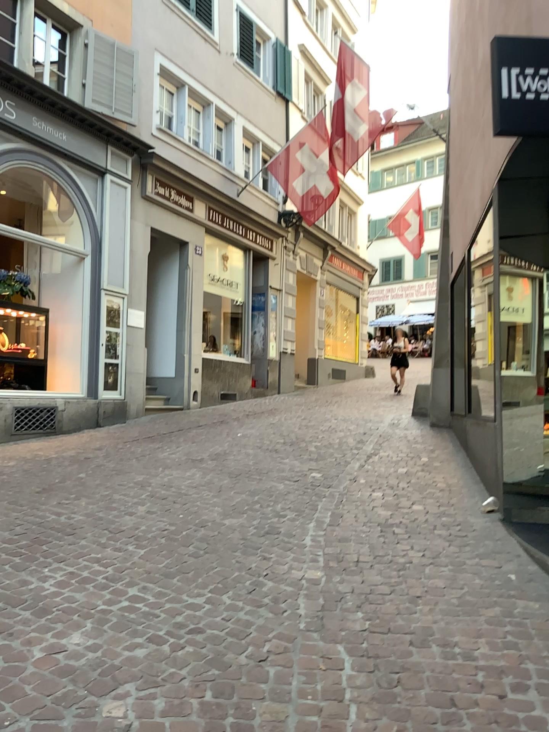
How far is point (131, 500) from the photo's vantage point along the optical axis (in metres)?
4.61

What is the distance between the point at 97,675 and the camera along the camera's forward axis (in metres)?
2.24

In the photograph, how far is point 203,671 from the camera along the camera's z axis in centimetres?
233

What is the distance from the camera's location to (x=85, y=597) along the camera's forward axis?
2857 millimetres

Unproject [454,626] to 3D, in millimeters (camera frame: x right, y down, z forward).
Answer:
(821, 1214, 2756)

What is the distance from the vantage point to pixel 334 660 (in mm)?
2479

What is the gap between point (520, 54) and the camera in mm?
2775

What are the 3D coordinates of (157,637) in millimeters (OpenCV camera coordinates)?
(-484, 1165, 2537)

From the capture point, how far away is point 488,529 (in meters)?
4.11

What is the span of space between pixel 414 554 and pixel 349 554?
15.4 inches

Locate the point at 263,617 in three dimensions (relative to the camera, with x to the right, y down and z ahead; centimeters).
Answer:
(-5, 120, 282)

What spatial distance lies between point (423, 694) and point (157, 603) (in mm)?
1255

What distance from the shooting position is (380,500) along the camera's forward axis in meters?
4.84

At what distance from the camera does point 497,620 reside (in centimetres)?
281
